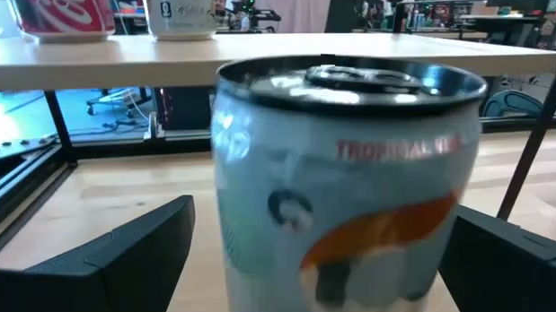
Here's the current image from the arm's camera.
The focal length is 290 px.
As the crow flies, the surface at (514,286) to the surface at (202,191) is 27.2 cm.
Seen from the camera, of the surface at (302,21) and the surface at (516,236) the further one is the surface at (302,21).
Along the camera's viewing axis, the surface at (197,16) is 23.4 cm out.
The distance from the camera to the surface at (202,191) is 30.4 cm.
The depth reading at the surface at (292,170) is 5.1 cm.
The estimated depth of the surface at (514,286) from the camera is 6.6 cm.
